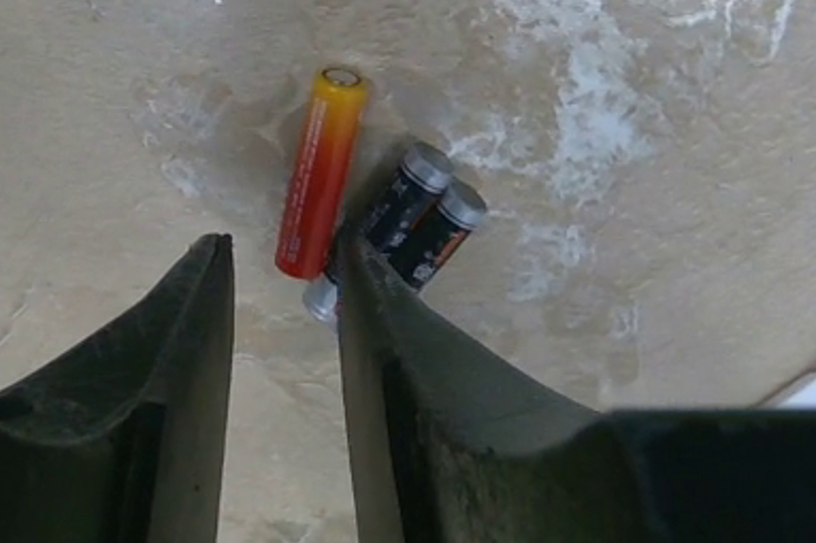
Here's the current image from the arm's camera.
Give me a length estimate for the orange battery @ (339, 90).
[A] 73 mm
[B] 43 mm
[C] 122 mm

B

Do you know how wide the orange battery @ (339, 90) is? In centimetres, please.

1.0 cm

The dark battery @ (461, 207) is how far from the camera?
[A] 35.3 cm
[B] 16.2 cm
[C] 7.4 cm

B

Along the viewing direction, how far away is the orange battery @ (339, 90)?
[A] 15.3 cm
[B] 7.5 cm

A

